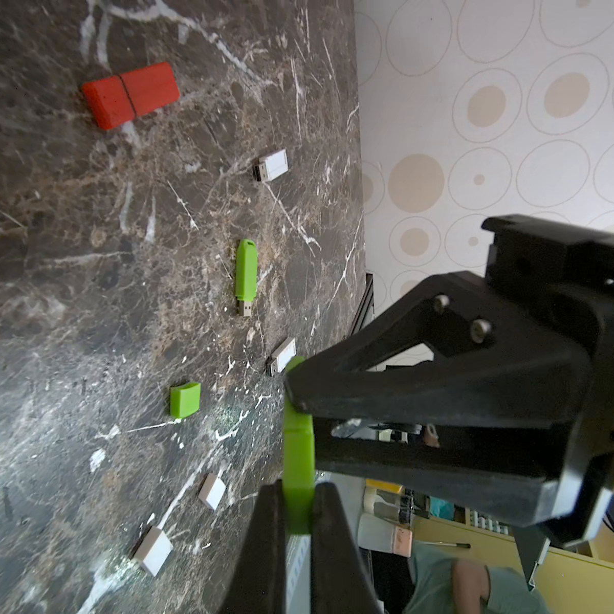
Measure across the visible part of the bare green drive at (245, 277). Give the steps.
Physical size ≈ 5.5 cm
Edge pixels: (244, 315), (247, 239)
Apparent size = √((247 - 244)² + (315 - 239)²) = 76 px
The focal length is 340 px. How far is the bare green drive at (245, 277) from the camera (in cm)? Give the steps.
Distance from the camera = focal length × physical size / apparent size = 340 × 5.5 / 76 = 24.6 cm
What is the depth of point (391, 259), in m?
0.769
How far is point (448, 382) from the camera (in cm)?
9.4
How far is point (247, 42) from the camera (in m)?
0.261
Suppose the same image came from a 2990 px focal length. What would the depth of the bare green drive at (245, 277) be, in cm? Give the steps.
Distance from the camera = focal length × physical size / apparent size = 2990 × 5.5 / 76 = 216.4 cm
